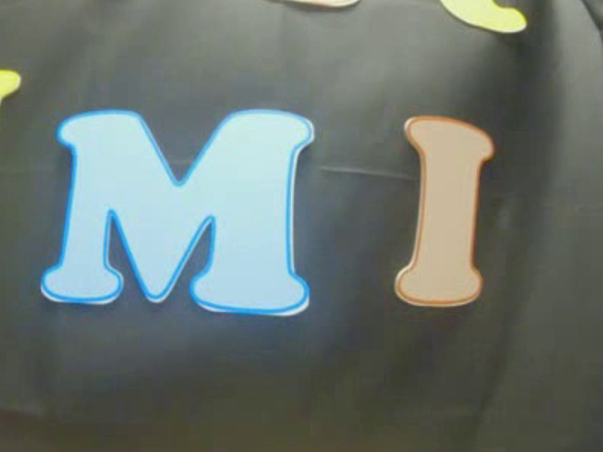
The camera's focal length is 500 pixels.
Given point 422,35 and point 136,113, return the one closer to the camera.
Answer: Point 136,113.
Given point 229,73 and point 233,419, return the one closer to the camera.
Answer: Point 233,419.
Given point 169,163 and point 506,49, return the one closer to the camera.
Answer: Point 169,163.
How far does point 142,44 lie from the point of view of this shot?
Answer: 27.1 inches.
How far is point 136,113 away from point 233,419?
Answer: 19.8 inches.
